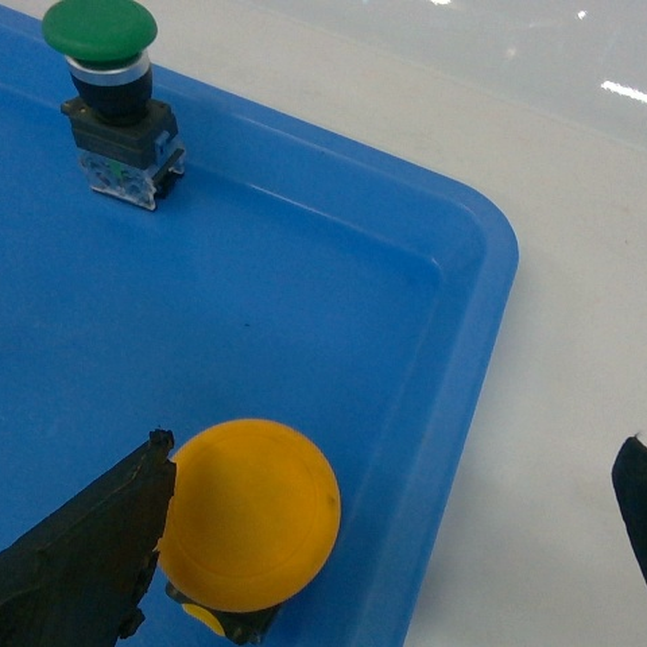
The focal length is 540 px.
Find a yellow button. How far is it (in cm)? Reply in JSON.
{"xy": [252, 511], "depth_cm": 10.7}
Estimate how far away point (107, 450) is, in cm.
18.4
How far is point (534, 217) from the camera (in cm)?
28.1
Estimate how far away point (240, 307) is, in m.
0.224
